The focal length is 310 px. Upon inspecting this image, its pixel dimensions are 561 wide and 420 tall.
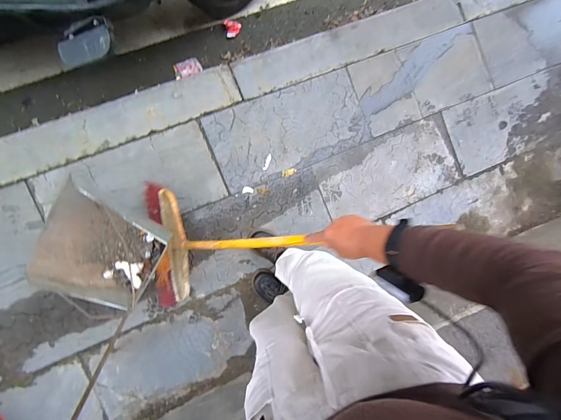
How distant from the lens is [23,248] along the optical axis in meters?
1.062

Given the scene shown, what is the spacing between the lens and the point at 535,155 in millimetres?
1315

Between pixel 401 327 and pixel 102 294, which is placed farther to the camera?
pixel 102 294

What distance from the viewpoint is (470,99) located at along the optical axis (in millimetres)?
1274

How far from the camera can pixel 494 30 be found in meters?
1.286

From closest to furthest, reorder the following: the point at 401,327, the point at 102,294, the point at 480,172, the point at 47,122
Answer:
the point at 401,327, the point at 102,294, the point at 47,122, the point at 480,172

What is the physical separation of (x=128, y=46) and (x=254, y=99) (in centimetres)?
49.6

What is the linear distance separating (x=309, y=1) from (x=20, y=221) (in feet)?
4.423

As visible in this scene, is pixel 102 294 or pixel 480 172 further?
pixel 480 172

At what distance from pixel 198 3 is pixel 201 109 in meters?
0.375

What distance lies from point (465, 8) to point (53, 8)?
1487 millimetres

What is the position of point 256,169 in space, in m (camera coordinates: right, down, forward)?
(-0.087, -0.152, 1.142)

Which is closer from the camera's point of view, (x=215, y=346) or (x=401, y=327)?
(x=401, y=327)

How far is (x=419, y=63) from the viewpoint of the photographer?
4.036 feet

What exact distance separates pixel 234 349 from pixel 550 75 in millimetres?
1779

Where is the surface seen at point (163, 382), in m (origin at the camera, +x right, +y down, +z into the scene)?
(-0.426, 0.629, 1.140)

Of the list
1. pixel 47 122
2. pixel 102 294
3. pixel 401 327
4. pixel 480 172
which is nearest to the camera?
pixel 401 327

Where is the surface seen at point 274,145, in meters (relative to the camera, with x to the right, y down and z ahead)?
(-0.021, -0.245, 1.153)

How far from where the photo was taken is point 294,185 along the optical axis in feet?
3.837

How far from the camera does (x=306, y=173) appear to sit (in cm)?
117.2

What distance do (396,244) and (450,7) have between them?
1341 millimetres

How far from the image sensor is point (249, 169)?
1.139m

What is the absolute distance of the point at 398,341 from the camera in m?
0.429
